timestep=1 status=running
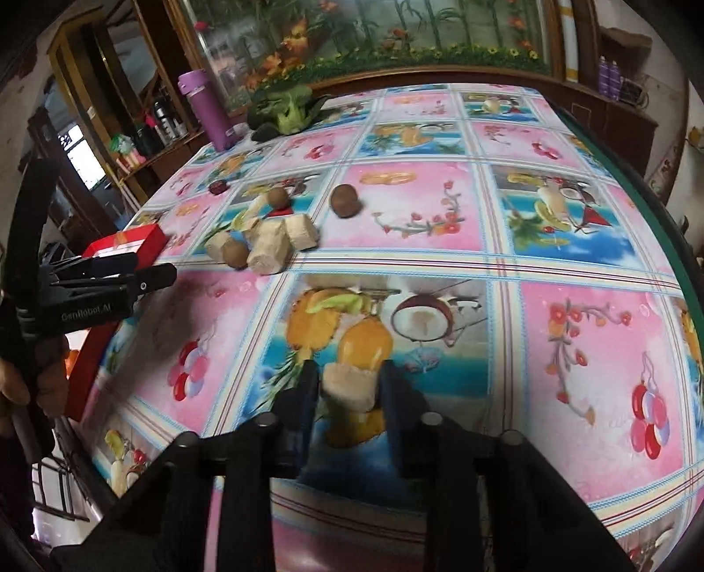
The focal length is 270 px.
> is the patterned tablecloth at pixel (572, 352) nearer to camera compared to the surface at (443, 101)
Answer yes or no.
yes
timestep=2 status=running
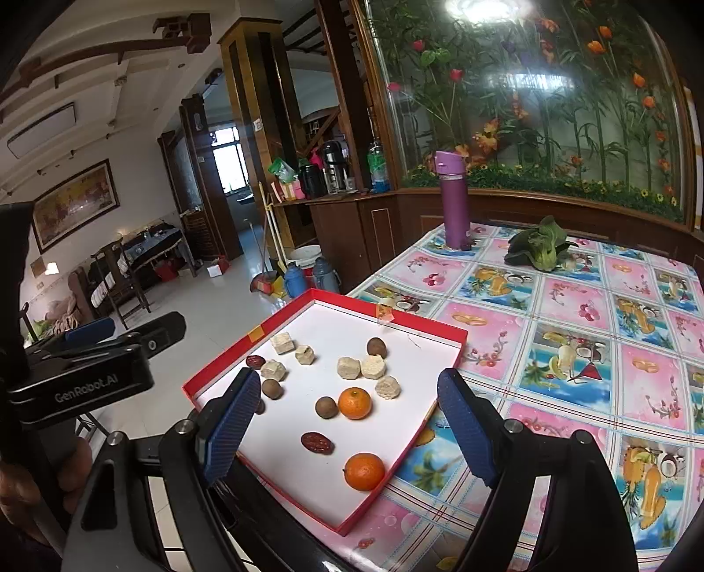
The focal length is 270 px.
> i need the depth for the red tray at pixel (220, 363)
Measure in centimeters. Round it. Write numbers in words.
thirty-three centimetres
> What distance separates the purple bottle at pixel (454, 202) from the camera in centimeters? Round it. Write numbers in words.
fifty-three centimetres
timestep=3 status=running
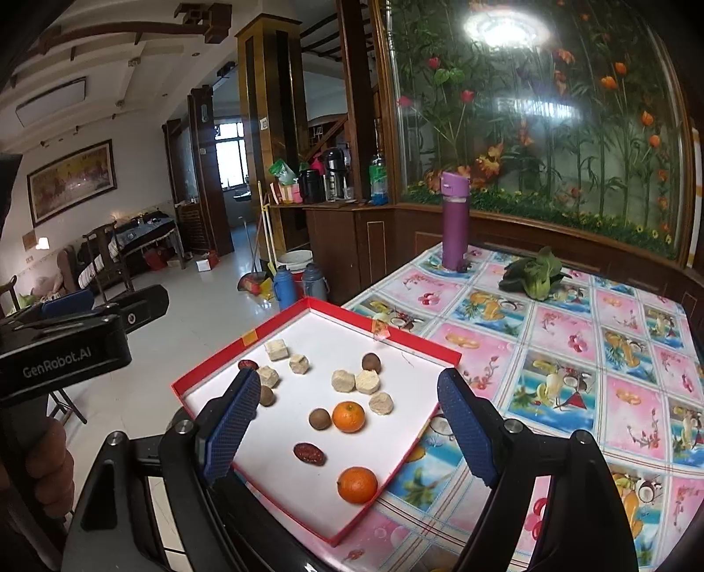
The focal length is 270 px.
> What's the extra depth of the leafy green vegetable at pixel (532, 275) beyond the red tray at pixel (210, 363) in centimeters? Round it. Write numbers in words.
ten centimetres
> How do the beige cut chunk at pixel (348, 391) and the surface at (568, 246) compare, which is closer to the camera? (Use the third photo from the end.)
the beige cut chunk at pixel (348, 391)
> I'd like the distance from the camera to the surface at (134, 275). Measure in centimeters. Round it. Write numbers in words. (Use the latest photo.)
three hundred four centimetres
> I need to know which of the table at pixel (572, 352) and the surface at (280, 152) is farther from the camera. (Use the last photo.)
the surface at (280, 152)
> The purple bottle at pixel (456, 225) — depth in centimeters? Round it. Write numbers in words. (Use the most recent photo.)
fifty-five centimetres
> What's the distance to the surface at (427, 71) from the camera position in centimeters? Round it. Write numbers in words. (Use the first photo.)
eighty-three centimetres
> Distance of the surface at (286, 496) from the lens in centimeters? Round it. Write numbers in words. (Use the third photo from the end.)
ten centimetres
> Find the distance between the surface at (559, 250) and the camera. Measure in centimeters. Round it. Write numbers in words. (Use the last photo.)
one hundred centimetres
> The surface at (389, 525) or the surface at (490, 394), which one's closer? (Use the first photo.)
the surface at (389, 525)
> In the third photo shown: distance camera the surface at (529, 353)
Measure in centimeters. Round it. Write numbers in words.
thirty-two centimetres
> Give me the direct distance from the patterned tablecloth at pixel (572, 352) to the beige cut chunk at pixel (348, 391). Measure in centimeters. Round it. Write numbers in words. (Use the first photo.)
twelve centimetres
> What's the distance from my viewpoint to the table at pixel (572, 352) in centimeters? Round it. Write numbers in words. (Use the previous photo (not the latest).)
twenty-five centimetres
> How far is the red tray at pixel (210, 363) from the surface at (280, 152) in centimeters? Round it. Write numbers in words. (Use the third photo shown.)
two hundred two centimetres
